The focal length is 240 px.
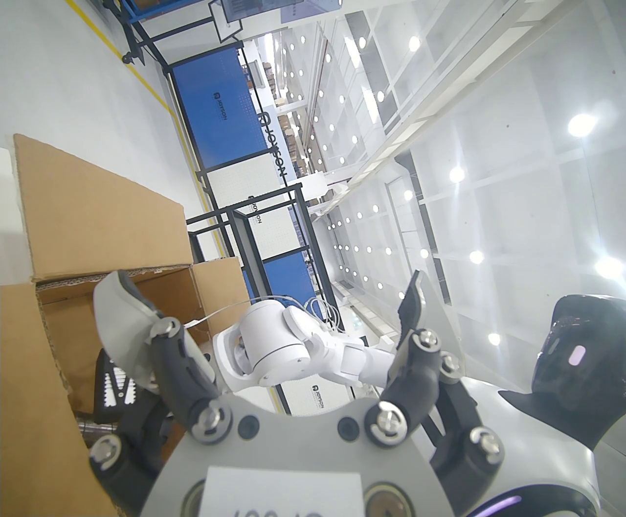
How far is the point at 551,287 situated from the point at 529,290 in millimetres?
347

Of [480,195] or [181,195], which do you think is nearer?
[181,195]

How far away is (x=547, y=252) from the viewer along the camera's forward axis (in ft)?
11.913

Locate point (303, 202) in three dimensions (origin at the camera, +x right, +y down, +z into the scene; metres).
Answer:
(0.020, -0.280, 1.085)

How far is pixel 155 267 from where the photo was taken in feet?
1.084

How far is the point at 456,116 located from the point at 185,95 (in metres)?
4.999

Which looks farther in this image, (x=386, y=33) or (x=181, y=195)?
(x=386, y=33)

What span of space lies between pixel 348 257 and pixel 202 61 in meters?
5.730

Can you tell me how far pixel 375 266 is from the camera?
7.139 meters

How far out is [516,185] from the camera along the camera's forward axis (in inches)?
153.07

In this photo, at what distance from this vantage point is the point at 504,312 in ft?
14.222

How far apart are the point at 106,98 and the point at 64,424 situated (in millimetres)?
2327

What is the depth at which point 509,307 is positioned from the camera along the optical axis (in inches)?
168.18

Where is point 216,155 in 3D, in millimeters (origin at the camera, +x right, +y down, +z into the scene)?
(-1097, -1424, 3081)

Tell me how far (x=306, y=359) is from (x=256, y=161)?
3.289 m

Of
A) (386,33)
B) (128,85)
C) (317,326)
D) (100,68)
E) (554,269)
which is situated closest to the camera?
(317,326)

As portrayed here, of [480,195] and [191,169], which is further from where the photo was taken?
[480,195]

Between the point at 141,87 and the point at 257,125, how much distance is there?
1345 mm

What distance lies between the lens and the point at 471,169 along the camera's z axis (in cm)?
448.6

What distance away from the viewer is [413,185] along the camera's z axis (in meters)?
5.626

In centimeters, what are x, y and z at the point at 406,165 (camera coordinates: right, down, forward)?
(265.8, -242.3, 572.5)

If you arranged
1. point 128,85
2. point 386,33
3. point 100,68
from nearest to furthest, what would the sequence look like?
point 100,68
point 128,85
point 386,33

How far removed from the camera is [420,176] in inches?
216.73
